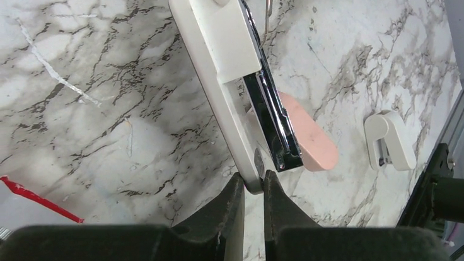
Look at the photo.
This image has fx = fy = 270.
For the white stapler near (389, 145), the width is 4.0 cm.
The longest visible dimension of the white stapler near (389, 145) is 6.1 cm.
